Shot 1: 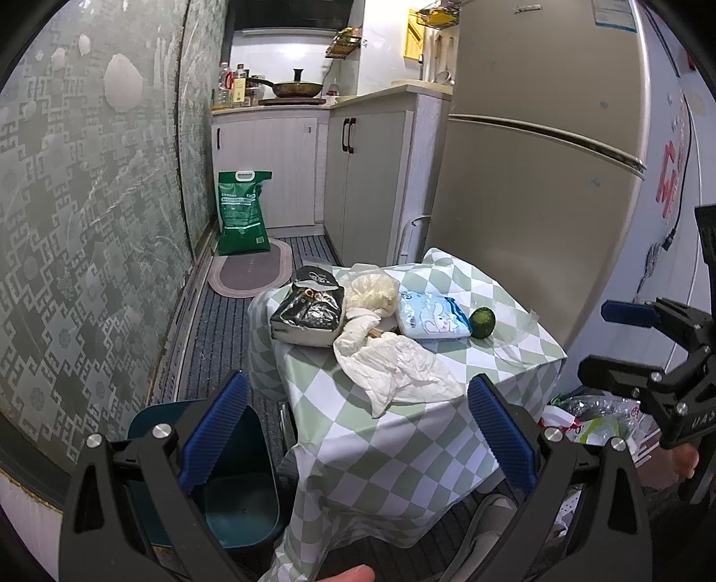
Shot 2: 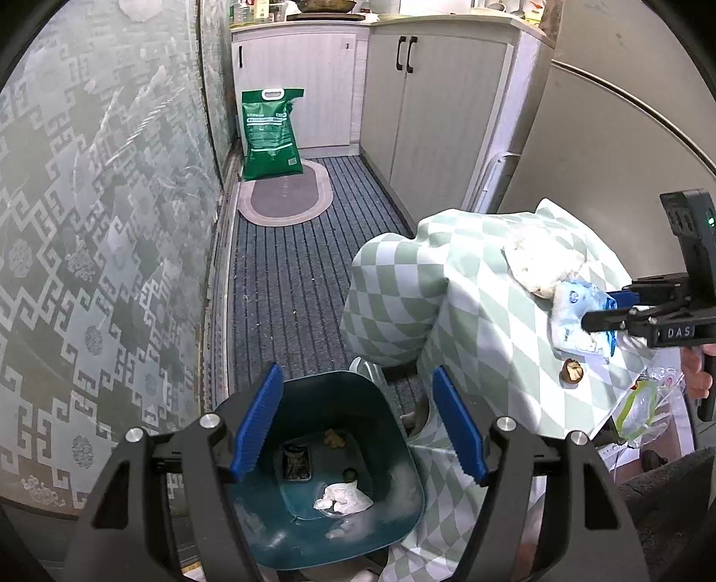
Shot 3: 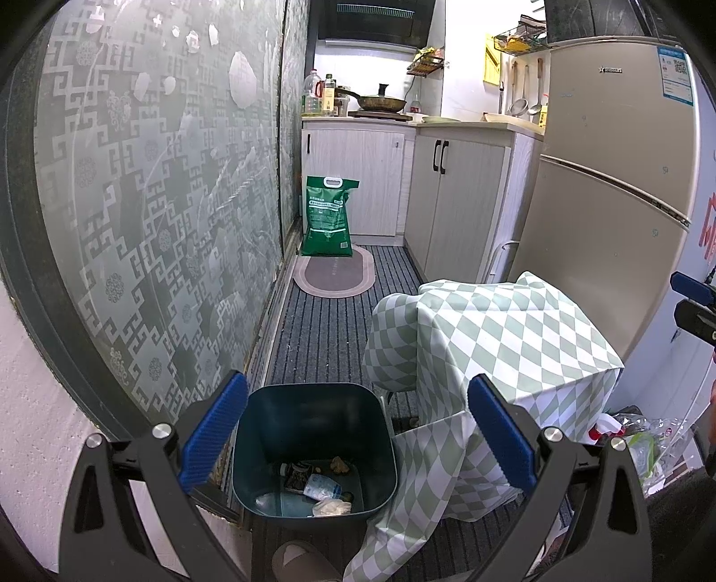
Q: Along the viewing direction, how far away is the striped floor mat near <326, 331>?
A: 96.6 cm
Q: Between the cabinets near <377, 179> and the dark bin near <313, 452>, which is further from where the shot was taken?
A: The cabinets
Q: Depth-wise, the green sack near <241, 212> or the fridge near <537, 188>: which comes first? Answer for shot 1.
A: The fridge
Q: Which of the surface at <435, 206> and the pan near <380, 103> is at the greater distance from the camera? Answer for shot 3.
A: The pan near <380, 103>
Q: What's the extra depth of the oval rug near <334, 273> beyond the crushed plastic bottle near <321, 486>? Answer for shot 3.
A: 80.9 cm
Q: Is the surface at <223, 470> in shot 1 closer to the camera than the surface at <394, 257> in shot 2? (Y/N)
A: N
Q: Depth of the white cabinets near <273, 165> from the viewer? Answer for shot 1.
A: 123.4 cm
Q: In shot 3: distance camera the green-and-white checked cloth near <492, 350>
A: 28.2 cm
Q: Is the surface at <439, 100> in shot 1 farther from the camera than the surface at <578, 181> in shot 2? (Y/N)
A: Y
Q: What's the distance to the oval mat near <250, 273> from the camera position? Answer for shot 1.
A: 115.4 cm
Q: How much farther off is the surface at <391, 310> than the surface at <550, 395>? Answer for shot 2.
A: 13.2 cm
